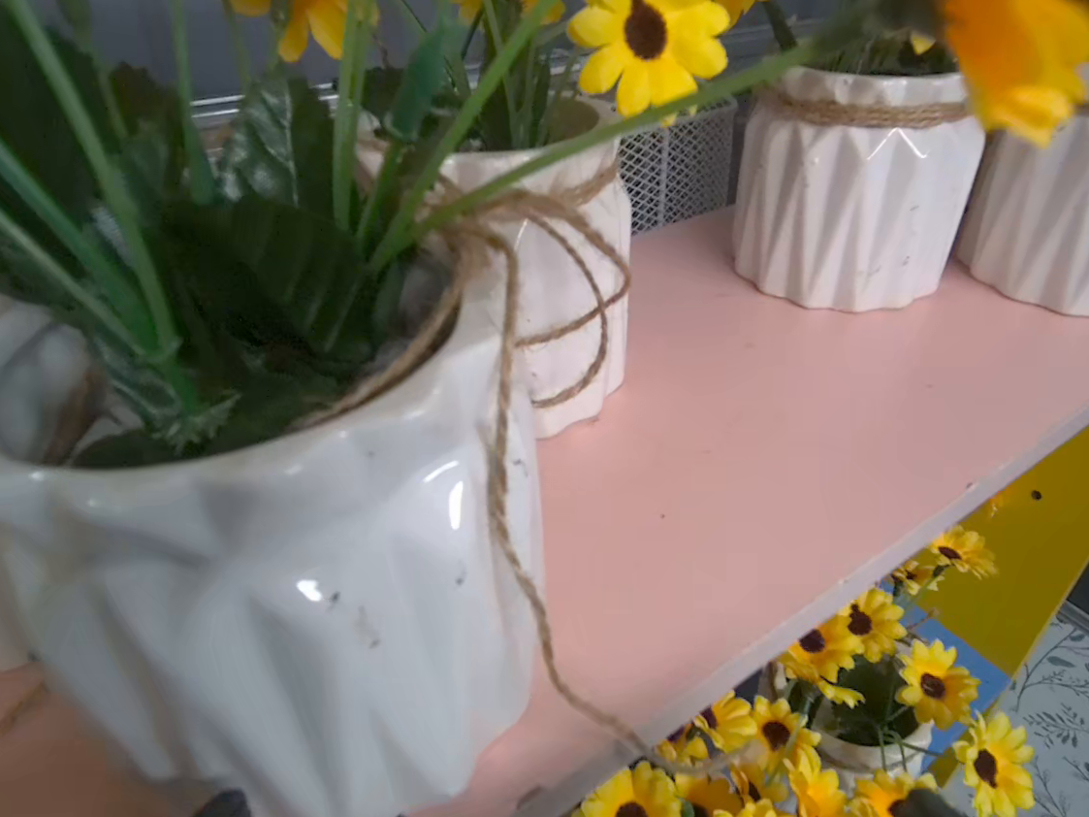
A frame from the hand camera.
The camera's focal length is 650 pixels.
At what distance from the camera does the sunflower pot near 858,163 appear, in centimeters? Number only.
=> 23
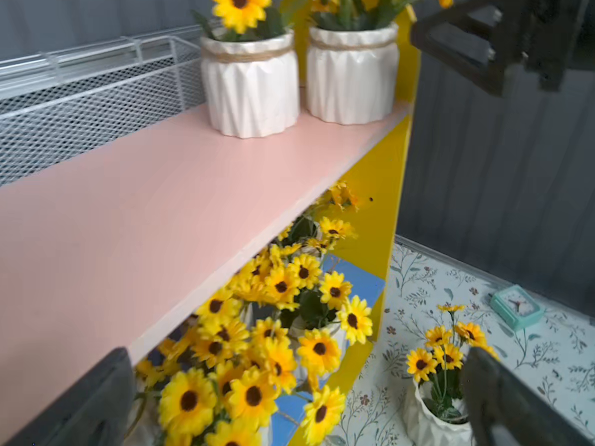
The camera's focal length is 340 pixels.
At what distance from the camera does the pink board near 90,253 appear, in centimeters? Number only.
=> 20
